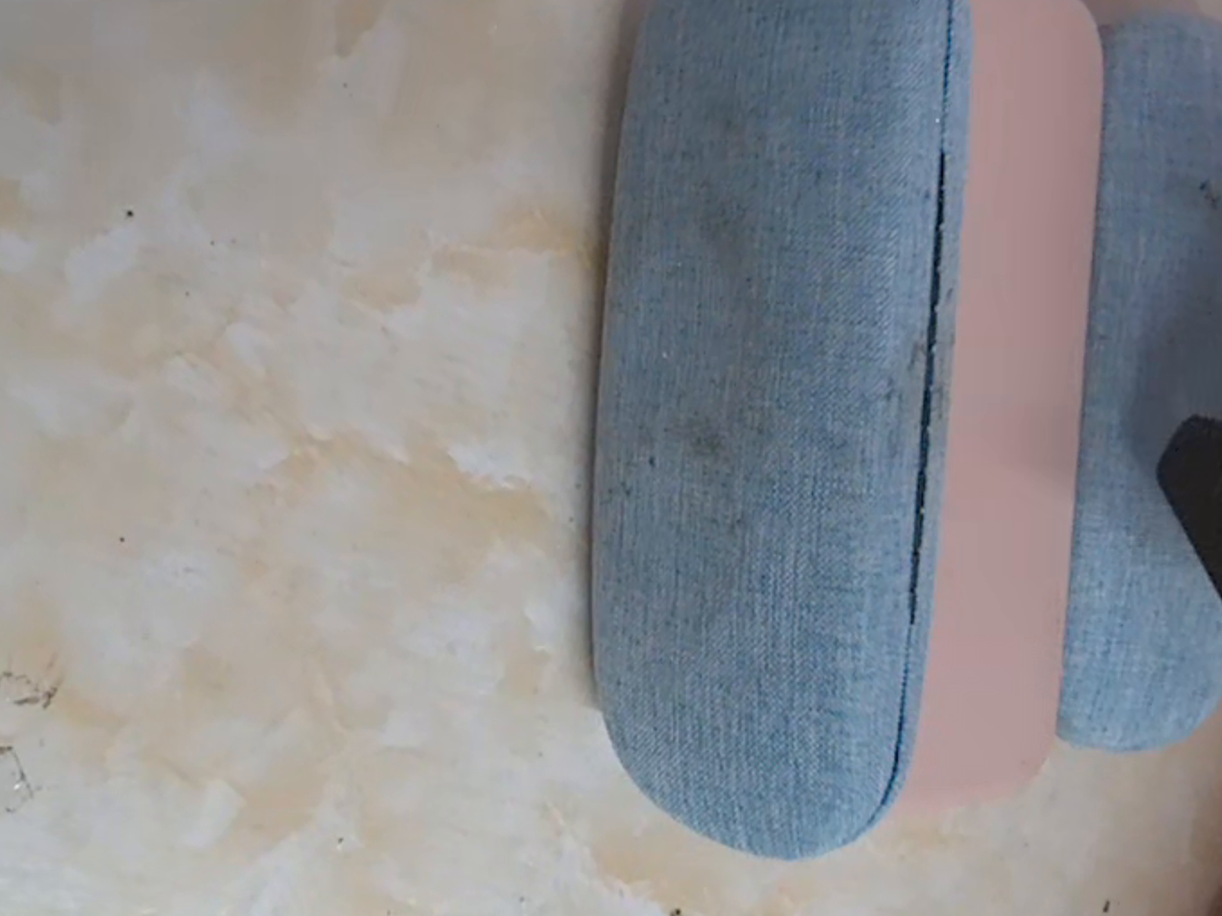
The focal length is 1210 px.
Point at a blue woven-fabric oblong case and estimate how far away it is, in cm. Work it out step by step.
Pixel: (789, 146)
Endpoints: (599, 361), (943, 388)
Apparent size = √((943 − 599)² + (388 − 361)²) = 345 px
Actual size ≈ 5.9 cm
Distance = focal length × actual size ÷ apparent size = 1210 × 5.9 ÷ 345 = 20.7 cm
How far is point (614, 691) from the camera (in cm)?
22.5
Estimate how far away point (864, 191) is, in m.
0.190
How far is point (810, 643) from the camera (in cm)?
19.3
